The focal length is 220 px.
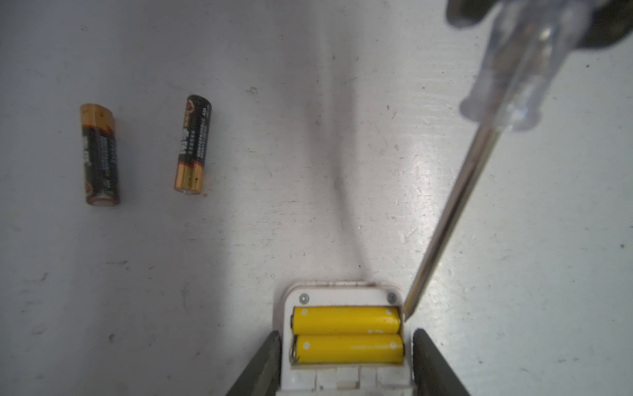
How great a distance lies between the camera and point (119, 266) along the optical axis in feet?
0.32

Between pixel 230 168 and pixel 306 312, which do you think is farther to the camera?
pixel 230 168

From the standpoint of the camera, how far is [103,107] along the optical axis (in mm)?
103

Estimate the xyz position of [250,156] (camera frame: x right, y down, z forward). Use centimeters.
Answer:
(-4.4, -2.7, 10.8)

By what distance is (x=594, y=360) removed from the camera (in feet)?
0.35

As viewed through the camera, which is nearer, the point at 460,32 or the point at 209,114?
the point at 209,114

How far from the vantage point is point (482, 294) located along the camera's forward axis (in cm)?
10.7

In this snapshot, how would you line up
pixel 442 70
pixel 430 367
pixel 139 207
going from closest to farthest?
pixel 430 367 → pixel 139 207 → pixel 442 70

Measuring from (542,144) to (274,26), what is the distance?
15.8cm

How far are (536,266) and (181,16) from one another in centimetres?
21.9

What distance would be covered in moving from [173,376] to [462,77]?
19.5cm

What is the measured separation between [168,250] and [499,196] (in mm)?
162

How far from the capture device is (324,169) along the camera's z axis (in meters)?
0.11

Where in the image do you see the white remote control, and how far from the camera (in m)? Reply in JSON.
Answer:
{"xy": [346, 292], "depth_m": 0.091}

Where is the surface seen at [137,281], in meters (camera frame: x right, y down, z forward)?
(-0.089, 0.027, 0.096)

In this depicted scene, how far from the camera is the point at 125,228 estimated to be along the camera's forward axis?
0.10 metres

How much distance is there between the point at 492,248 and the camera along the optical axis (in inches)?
4.36

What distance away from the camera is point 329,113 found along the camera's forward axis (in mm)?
115
